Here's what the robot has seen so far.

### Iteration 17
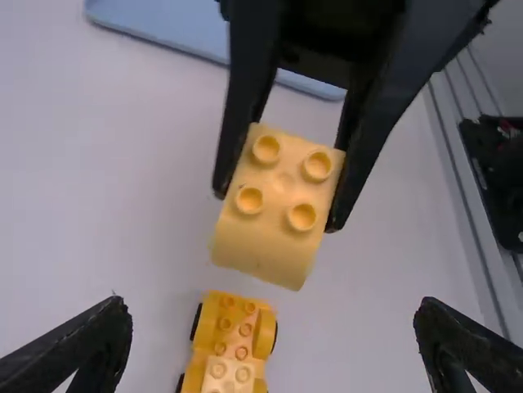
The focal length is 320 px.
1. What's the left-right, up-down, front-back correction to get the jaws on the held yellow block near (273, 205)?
Should be 0.001 m to the right, 0.030 m up and 0.014 m forward.

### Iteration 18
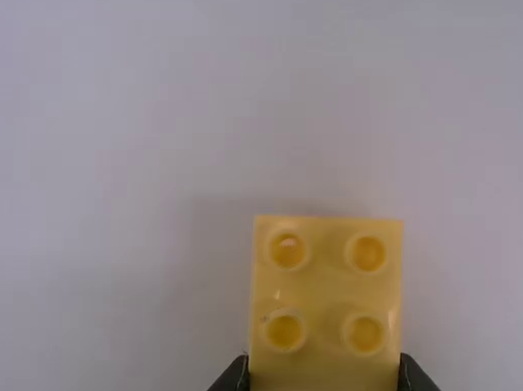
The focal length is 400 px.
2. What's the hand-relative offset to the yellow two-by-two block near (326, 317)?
Shift 0.002 m to the right, 0.019 m up and 0.001 m back.

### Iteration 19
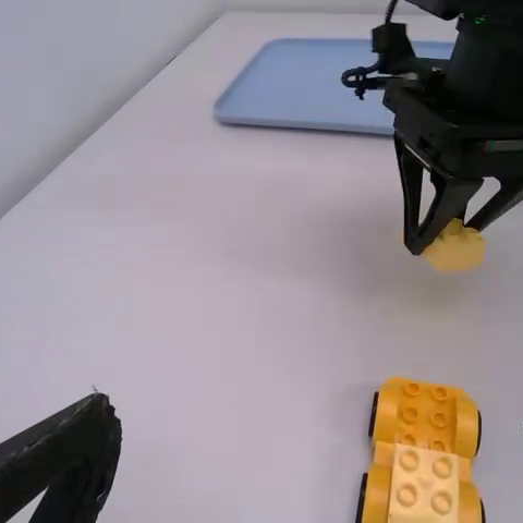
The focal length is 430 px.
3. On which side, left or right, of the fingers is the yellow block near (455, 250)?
It's right for the yellow block near (455, 250).

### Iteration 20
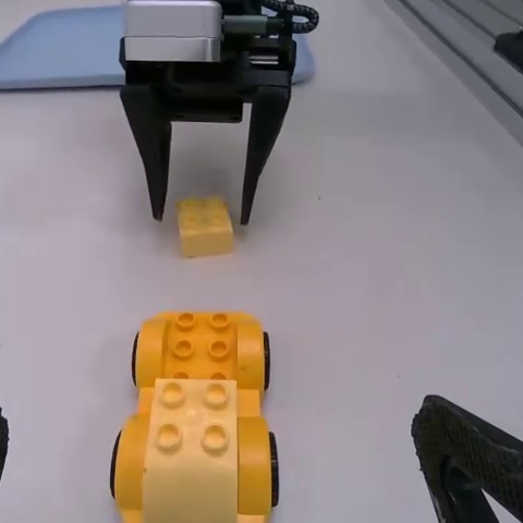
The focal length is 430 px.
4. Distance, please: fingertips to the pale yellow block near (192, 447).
Approximately 0.058 m.
